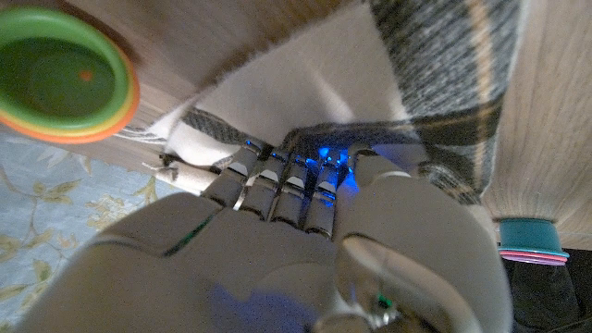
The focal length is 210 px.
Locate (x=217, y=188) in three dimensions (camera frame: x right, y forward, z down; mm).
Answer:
(-39, 99, 6)

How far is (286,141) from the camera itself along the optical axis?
140 mm

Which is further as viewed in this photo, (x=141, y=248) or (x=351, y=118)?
(x=351, y=118)

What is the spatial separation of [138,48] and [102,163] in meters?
0.405

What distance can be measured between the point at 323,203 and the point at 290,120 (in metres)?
0.053

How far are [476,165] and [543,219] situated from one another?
305 millimetres

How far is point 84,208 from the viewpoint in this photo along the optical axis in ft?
1.228

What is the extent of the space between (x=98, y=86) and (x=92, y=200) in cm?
39.7

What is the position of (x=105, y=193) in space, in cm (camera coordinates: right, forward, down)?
(-37.3, 39.7, 3.6)

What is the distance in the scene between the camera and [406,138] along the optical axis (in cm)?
12.0

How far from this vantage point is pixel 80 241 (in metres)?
0.367

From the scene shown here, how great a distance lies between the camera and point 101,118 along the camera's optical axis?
10.9 cm

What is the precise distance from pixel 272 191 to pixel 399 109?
7.9 cm

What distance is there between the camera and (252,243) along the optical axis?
0.208 feet

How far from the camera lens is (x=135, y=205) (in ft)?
1.402

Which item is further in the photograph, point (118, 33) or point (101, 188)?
point (101, 188)

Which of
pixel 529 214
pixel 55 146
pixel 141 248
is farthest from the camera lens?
pixel 55 146

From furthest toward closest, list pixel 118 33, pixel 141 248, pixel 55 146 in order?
pixel 55 146 > pixel 118 33 > pixel 141 248

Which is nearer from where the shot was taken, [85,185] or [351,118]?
[351,118]

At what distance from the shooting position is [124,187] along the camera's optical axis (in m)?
0.418

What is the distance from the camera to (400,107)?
0.108 m

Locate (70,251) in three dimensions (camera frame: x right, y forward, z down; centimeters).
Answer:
(-39.7, 35.7, 12.4)

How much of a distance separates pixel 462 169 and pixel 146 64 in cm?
20.9
